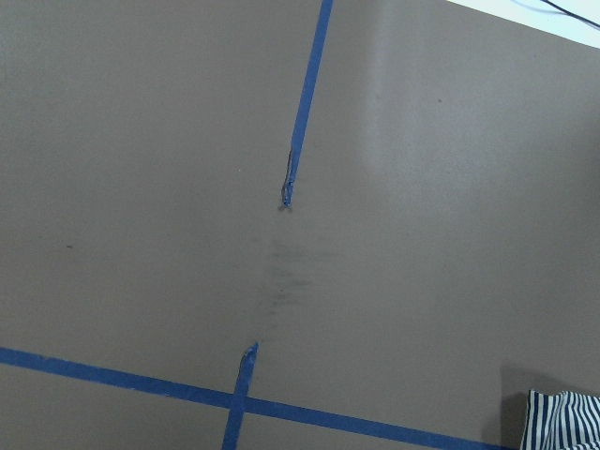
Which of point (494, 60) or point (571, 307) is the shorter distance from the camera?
point (571, 307)
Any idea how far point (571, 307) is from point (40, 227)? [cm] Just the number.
42.8
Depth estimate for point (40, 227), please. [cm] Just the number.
31.6
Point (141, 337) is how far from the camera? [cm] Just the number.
30.7
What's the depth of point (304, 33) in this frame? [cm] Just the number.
39.8
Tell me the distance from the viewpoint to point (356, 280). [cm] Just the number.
34.5
